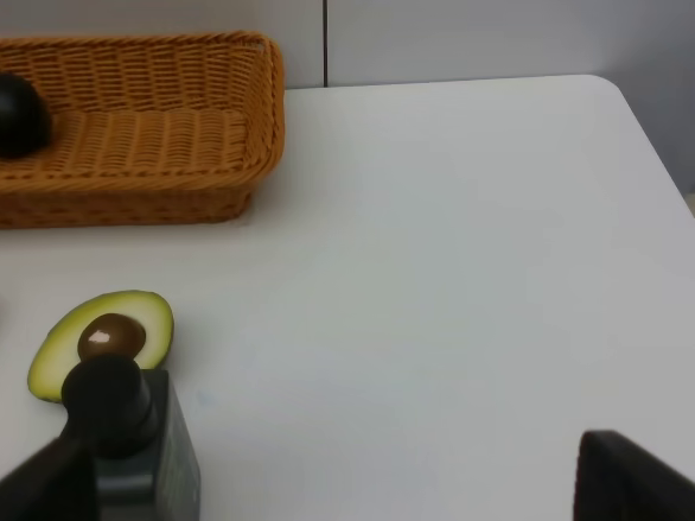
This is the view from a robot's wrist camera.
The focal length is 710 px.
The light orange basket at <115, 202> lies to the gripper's left.
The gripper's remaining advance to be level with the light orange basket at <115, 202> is 15.7 inches.
